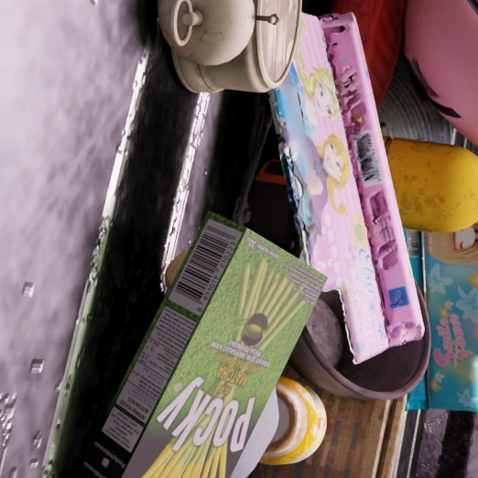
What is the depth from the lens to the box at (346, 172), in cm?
55.6
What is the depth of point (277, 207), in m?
0.56
